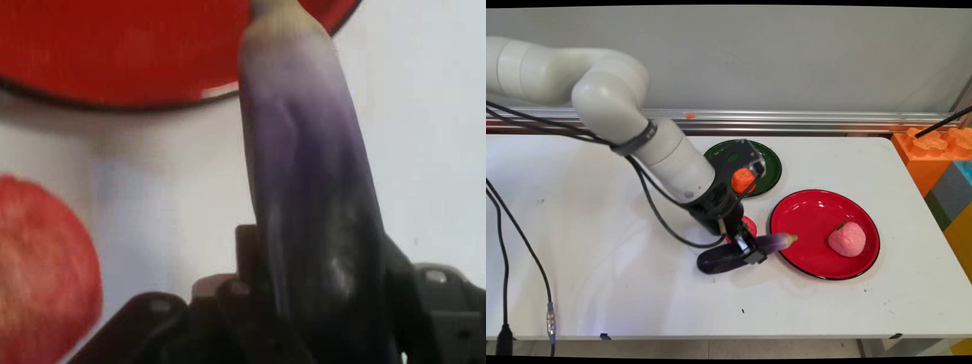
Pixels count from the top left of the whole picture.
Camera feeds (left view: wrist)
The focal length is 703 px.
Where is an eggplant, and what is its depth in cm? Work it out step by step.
Location: (315, 202)
Edge pixels: (250, 189), (367, 162)
Apparent size = √((367 - 250)² + (189 - 162)²) = 120 px
Real size ≈ 2.6 cm
Distance = focal length × real size / apparent size = 703 × 2.6 / 120 = 15.2 cm
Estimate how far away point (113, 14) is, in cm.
29.9
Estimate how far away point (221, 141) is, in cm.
30.3
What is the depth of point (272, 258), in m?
0.147
